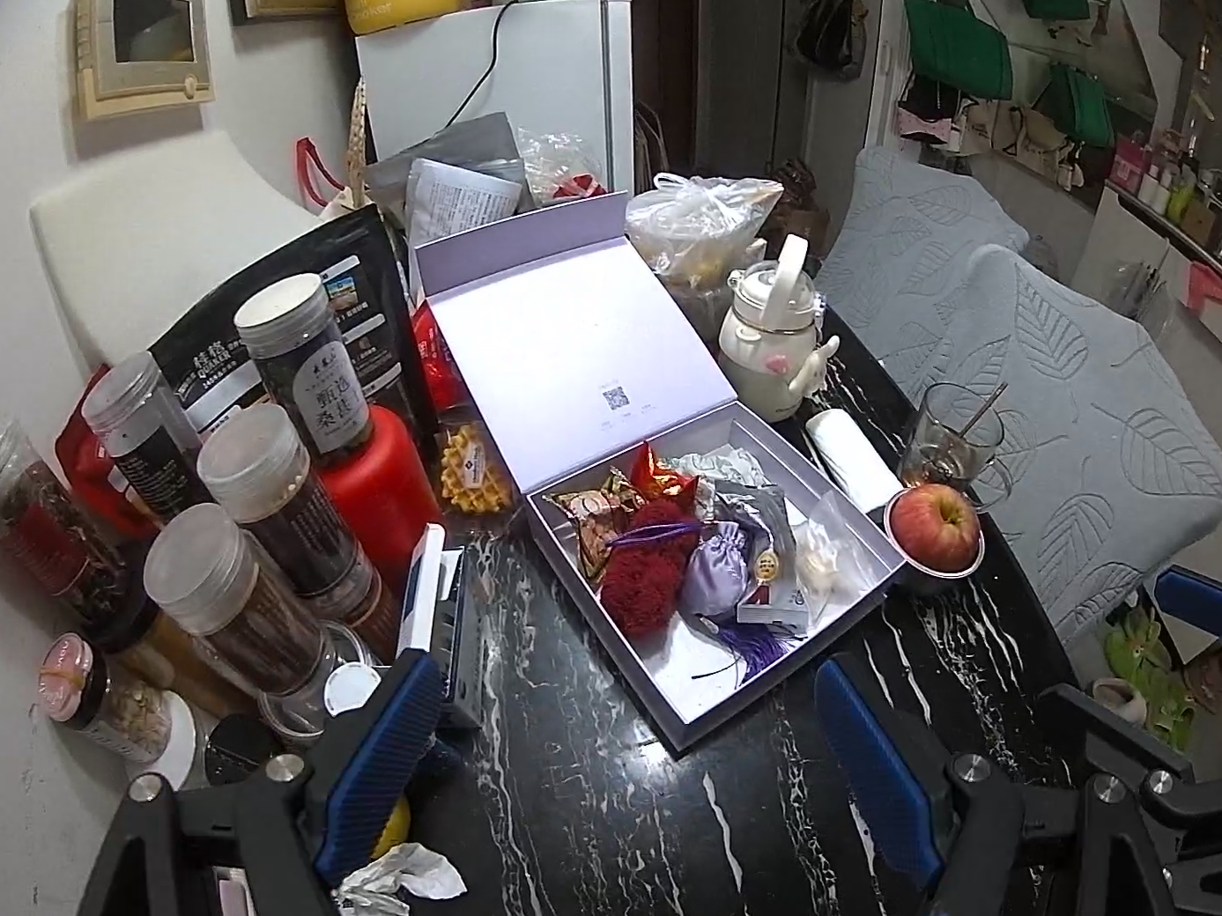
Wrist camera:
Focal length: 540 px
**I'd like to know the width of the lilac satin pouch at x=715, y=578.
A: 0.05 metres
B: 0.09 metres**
A

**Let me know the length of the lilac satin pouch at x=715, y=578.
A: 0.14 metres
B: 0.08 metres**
B

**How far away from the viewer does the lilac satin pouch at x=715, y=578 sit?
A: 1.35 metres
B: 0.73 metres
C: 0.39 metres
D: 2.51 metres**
C

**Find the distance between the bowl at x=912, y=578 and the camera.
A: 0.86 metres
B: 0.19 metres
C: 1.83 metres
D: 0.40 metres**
D

